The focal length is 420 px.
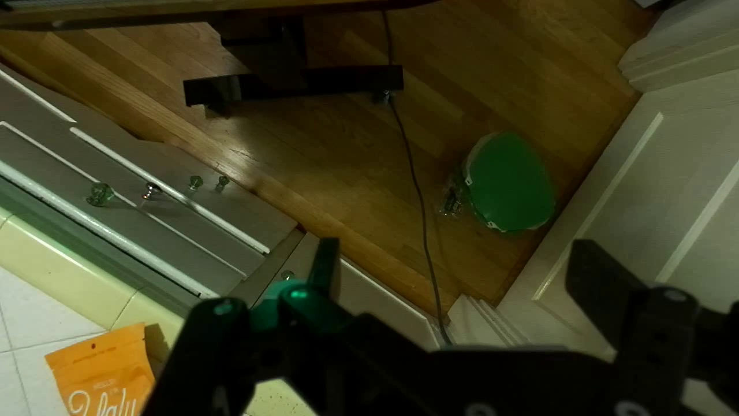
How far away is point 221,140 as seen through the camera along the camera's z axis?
4.580 feet

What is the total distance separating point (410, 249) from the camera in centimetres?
144.2

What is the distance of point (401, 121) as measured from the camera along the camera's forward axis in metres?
1.389

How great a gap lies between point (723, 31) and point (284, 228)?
1.165m

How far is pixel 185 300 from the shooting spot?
539 mm

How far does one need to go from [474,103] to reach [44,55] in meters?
1.403

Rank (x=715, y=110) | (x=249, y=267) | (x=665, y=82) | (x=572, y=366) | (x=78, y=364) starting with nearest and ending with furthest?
(x=572, y=366) → (x=78, y=364) → (x=249, y=267) → (x=715, y=110) → (x=665, y=82)

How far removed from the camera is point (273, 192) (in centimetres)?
141.3

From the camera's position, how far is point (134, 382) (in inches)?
17.53

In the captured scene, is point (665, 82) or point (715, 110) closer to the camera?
point (715, 110)

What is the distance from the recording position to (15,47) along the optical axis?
53.86 inches

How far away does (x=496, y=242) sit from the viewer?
1450 mm

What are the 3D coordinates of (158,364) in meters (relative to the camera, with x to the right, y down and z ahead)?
(-0.229, 0.166, 0.454)

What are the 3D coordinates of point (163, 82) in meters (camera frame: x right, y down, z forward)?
(-0.679, -0.413, 1.380)

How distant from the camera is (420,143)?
4.591ft

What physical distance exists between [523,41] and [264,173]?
948 millimetres

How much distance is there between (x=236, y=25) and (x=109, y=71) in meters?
0.929

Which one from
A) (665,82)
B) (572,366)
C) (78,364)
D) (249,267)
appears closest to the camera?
(572,366)

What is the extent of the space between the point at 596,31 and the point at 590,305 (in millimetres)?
1525

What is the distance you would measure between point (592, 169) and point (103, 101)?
1.624 meters

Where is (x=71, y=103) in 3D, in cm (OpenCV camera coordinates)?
(-80.6, -28.4, 113.9)
